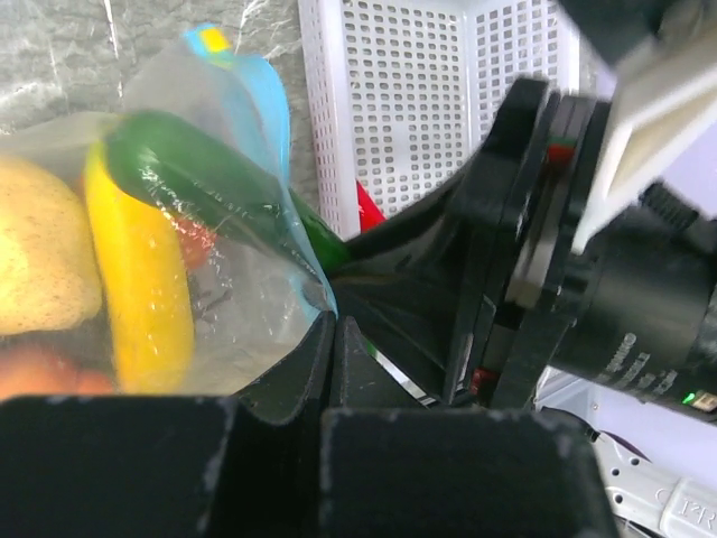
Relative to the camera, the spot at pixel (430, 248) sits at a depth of 121 mm.
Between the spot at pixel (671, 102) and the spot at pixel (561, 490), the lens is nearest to the spot at pixel (561, 490).
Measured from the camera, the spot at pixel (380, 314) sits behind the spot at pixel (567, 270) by 74 mm.
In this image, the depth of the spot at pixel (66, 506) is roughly 29 mm.
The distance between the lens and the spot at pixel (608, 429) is 741 mm.
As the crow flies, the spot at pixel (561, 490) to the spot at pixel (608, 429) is 862 mm.
